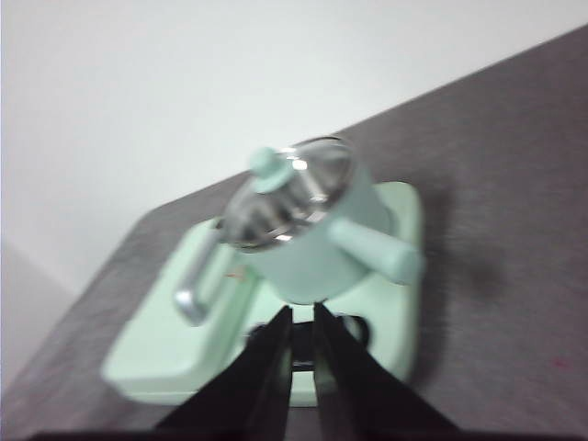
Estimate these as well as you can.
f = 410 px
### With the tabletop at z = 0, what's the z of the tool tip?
I'd estimate 9.1 inches.

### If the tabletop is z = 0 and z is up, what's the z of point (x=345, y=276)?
Its height is 2.8 inches.

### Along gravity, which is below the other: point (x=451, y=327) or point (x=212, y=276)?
Point (x=451, y=327) is lower.

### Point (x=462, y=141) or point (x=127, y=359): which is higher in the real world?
It's point (x=127, y=359).

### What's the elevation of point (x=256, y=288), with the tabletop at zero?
Its height is 2.2 inches.

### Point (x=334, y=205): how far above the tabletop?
It's 5.3 inches up.

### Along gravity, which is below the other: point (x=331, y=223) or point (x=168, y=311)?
It's point (x=168, y=311).

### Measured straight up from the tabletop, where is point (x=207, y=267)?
It's 4.4 inches up.

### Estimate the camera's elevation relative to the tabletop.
It's 12.3 inches up.

